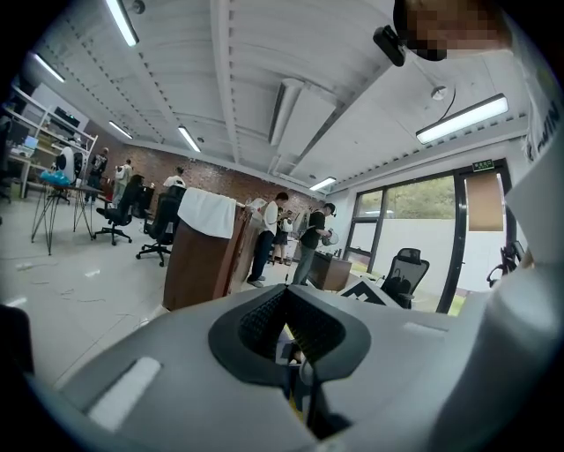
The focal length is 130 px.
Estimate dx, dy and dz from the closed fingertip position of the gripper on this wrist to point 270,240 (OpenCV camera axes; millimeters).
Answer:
(-190, 235, 1889)

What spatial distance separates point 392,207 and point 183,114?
5.268 meters

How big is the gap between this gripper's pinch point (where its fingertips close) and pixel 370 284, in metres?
0.091

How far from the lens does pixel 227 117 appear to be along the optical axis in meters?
2.072

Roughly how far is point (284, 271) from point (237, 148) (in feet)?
11.506

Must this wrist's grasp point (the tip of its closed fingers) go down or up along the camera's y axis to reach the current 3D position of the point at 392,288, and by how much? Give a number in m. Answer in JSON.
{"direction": "down", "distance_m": 0.718}

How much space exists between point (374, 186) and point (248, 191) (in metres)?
3.638

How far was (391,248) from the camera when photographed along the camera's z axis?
2.218 metres

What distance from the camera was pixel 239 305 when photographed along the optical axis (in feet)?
0.235

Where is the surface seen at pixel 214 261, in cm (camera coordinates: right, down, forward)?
(-40.9, 24.4, 73.6)

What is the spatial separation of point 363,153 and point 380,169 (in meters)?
0.589

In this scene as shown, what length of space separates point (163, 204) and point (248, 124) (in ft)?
7.367

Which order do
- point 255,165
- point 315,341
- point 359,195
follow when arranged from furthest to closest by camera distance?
point 255,165, point 359,195, point 315,341

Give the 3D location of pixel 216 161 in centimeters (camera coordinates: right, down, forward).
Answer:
(-218.5, -198.6, 393.2)

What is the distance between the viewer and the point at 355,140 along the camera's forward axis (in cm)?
203.4

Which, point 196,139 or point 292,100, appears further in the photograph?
point 196,139

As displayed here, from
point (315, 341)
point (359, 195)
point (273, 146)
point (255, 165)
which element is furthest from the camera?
point (255, 165)

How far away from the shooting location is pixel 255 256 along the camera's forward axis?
6.449 feet

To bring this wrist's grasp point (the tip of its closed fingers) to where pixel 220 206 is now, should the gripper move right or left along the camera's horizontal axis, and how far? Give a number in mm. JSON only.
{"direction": "left", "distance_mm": 359}

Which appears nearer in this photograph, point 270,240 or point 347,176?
point 270,240

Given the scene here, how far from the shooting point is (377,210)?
2776mm

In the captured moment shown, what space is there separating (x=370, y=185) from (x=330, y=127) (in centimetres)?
197.5

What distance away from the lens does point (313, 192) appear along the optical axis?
14.931 ft

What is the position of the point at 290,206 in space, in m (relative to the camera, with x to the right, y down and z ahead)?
(0.278, -0.522, 4.404)

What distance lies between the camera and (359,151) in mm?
2268

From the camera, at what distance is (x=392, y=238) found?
2.256 meters

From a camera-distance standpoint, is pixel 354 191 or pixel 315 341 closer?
pixel 315 341
